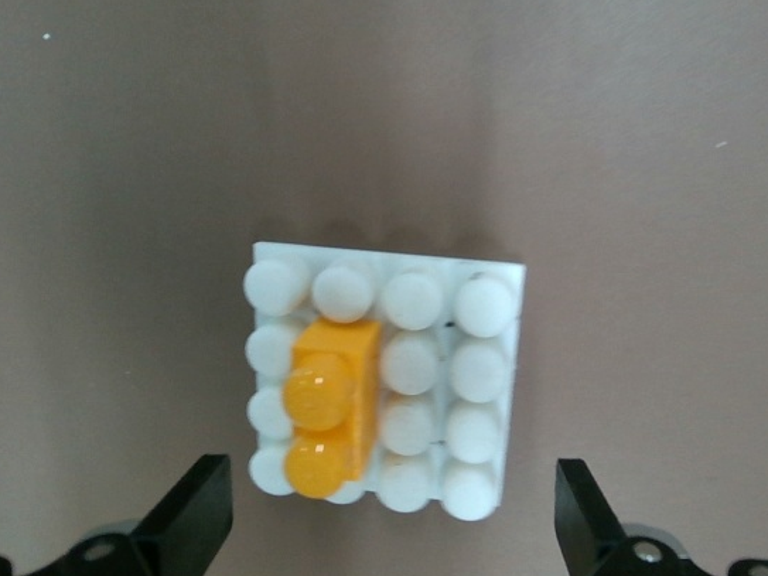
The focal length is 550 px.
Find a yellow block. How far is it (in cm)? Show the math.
Location: (327, 404)
Endpoints: (326, 496), (333, 321)
Span in the image = √((333 - 326)² + (496 - 321)²) = 175 px
Physical span ≈ 7.3 cm
Depth = focal length · physical span / span in the image = 550 · 7.3 / 175 = 22.9 cm
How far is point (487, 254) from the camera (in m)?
0.254
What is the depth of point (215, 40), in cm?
24.6
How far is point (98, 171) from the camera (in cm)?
26.7
